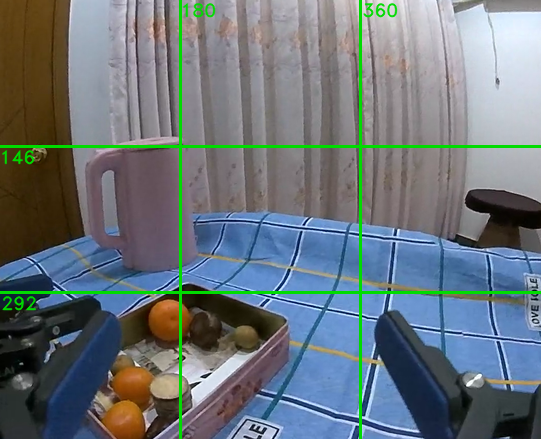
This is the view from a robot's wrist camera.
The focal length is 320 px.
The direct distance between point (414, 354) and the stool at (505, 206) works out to 208.7 centimetres.
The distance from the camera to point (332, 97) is 143.3 centimetres.
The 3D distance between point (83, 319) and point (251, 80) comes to 123.8 centimetres.
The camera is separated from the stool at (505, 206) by 159.4 centimetres.
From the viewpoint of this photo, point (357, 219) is 163.8 centimetres away.
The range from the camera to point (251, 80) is 121.8 centimetres.
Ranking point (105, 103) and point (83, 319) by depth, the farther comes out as point (105, 103).
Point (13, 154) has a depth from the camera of 82.0 centimetres.
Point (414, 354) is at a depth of 8.5 centimetres.
